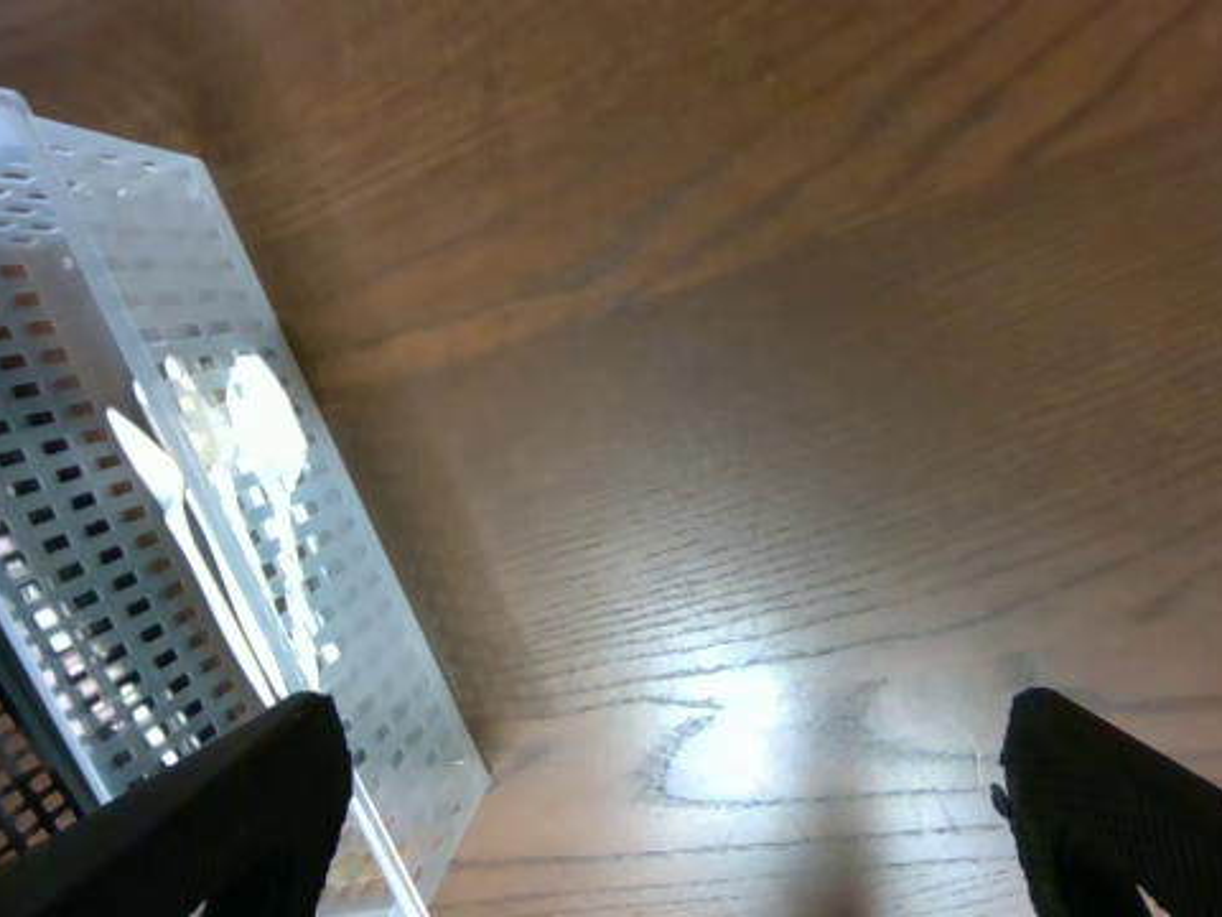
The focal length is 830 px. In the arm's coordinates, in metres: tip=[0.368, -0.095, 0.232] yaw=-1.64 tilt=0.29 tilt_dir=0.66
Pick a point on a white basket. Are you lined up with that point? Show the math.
White basket: pixel (59, 296)
Going straight down, the gripper lands at: (783, 416)
Error right in the picture: about -0.333 m
Error up in the picture: about 0.043 m
Picture right, in the arm's axes = (cos(yaw), sin(yaw)) = (cos(-1.64), sin(-1.64)) = (-0.069, -0.998)
Picture up, in the arm's axes = (-sin(yaw), cos(yaw)) = (0.998, -0.069)
Move = error right * picture right + error up * picture up = -0.333 * (-0.069, -0.998) + 0.043 * (0.998, -0.069) = (0.066, 0.329) m
New position = tip + move = (0.368, -0.095) + (0.066, 0.329) = (0.434, 0.234) m
Length of the move = sqrt(0.066^2 + 0.329^2) = 0.336 m
Lined up (within 0.02 m)? 0.336 >= 0.02, so no
